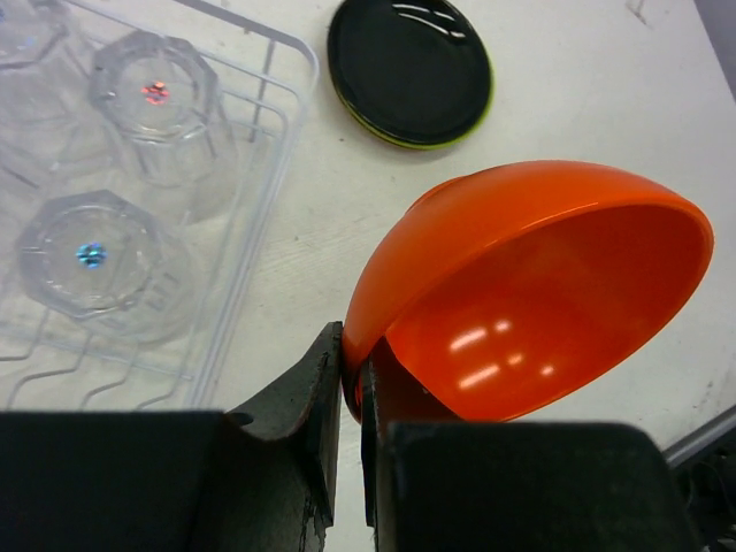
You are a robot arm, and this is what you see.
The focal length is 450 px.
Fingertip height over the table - 21.0 centimeters.
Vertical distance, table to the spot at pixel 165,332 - 0.0 centimeters.
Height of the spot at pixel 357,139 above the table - 0.0 centimeters.
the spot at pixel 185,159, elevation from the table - 10.1 centimeters.
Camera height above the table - 35.6 centimeters.
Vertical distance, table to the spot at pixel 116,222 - 11.1 centimeters.
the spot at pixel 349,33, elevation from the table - 2.7 centimeters.
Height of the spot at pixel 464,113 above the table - 2.6 centimeters.
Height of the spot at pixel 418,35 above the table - 2.0 centimeters.
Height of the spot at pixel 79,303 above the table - 11.1 centimeters.
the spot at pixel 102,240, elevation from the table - 11.1 centimeters.
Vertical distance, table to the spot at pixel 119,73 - 11.0 centimeters.
